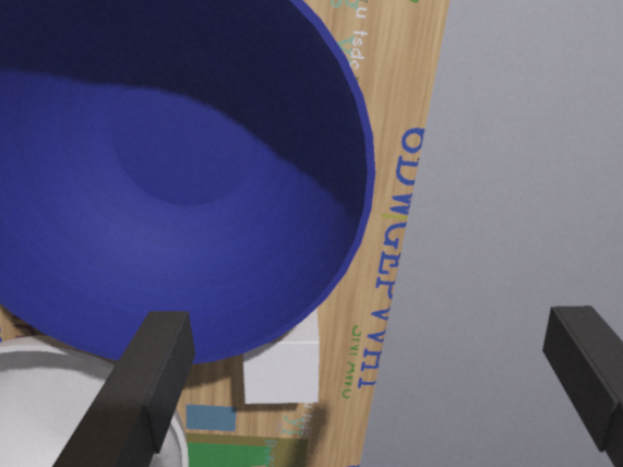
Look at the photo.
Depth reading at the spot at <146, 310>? 9.5 in
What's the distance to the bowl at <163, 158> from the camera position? 9.8 in
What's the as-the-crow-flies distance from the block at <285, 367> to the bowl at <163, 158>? 4.5 in
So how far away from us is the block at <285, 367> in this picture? 10.2 in
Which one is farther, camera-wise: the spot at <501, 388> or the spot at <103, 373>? the spot at <501, 388>
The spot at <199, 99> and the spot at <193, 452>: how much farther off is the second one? 3.4 in
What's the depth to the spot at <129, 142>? 9.7 in
